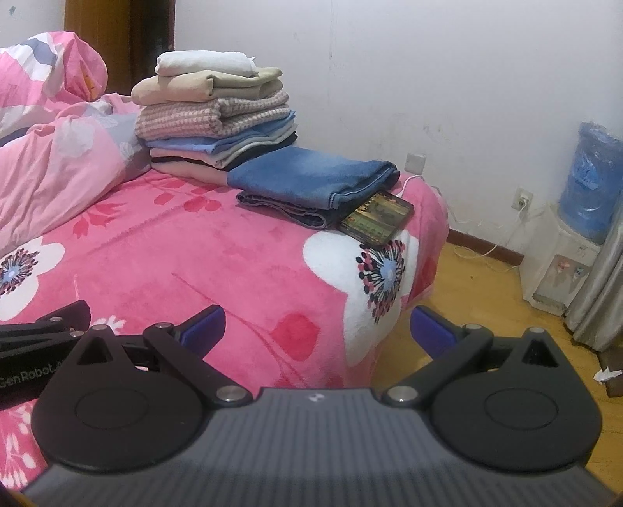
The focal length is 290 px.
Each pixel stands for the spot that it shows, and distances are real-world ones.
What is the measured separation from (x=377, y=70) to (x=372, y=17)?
24.9cm

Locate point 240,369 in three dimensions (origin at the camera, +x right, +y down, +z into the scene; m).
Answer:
(-0.066, 0.113, 0.230)

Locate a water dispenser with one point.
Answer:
[584, 231]

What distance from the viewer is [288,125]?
59.0 centimetres

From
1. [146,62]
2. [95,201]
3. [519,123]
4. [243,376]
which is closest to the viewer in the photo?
[243,376]

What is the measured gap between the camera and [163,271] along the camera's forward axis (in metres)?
0.322

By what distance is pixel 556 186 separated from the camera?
2.955 ft

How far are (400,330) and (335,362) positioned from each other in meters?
0.635

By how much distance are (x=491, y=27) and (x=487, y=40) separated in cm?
6.3

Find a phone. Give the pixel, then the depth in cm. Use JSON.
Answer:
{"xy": [378, 218], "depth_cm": 44.0}

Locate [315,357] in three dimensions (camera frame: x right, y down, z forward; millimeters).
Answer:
(0, 113, 265)

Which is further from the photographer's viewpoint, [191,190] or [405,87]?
[405,87]

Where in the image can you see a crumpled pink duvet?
[51,156]

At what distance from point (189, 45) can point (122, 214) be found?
1.682 m

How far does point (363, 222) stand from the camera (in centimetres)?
42.3

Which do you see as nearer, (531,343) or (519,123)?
(531,343)

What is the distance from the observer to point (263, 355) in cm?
24.5

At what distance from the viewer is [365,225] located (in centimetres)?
41.9

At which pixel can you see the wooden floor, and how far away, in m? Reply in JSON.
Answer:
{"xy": [479, 296], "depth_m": 0.990}

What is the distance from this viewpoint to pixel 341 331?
0.295 m

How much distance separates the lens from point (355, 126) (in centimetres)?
126.8
